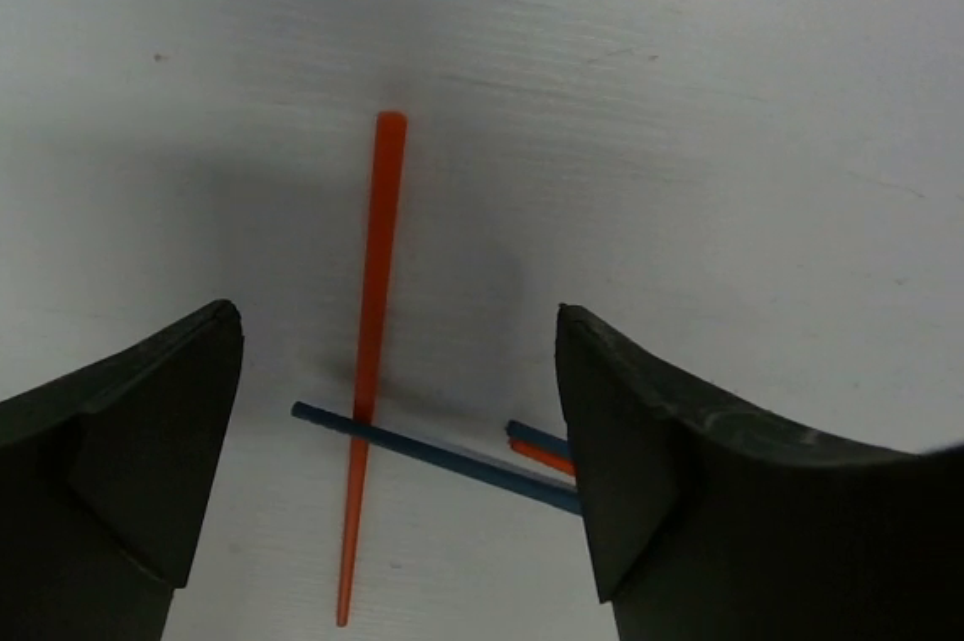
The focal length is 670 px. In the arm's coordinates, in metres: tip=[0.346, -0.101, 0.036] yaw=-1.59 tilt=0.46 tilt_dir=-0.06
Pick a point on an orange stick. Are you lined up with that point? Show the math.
Orange stick: pixel (373, 324)
Going straight down, the gripper lands at: (397, 267)
Offset right in the picture ≈ -0.007 m
Offset up in the picture ≈ -0.018 m
Picture right, in the arm's axes = (cos(yaw), sin(yaw)) = (cos(-1.59), sin(-1.59)) = (-0.019, -1.000)
Picture up, in the arm's axes = (-sin(yaw), cos(yaw)) = (1.000, -0.019)
Move = offset right × picture right + offset up × picture up = -0.007 × (-0.019, -1.000) + (-0.018) × (1.000, -0.019) = (-0.018, 0.007) m
Goal = tip + move = (0.346, -0.101) + (-0.018, 0.007) = (0.328, -0.094) m
Distance to move = √((-0.018)² + 0.007²) = 0.019 m
Lined up (within 0.02 m)? 0.019 < 0.02, so yes
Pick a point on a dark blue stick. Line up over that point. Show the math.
Dark blue stick: pixel (441, 454)
Going straight down, the gripper lands at: (397, 267)
Offset right in the picture ≈ 0.012 m
Offset up in the picture ≈ -0.062 m
Picture right, in the arm's axes = (cos(yaw), sin(yaw)) = (cos(-1.59), sin(-1.59)) = (-0.019, -1.000)
Picture up, in the arm's axes = (-sin(yaw), cos(yaw)) = (1.000, -0.019)
Move = offset right × picture right + offset up × picture up = 0.012 × (-0.019, -1.000) + (-0.062) × (1.000, -0.019) = (-0.062, -0.011) m
Goal = tip + move = (0.346, -0.101) + (-0.062, -0.011) = (0.284, -0.112) m
Distance to move = √((-0.062)² + (-0.011)²) = 0.063 m
Already lined up (within 0.02 m)? 0.063 ≥ 0.02, so no
